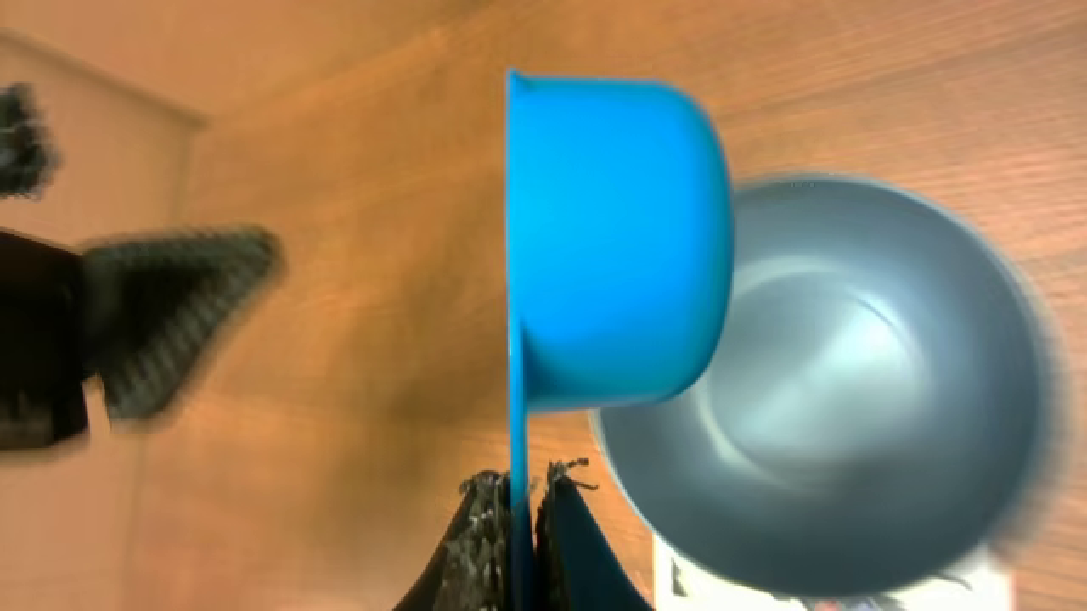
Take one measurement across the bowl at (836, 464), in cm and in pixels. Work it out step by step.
Real size: about 15.7 cm
Edge pixels: (730, 577), (958, 221)
Size in the image = sqrt((958 - 730)^2 + (577 - 221)^2) = 423 px
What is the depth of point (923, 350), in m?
0.244
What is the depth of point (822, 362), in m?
0.266
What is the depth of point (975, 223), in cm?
26.9
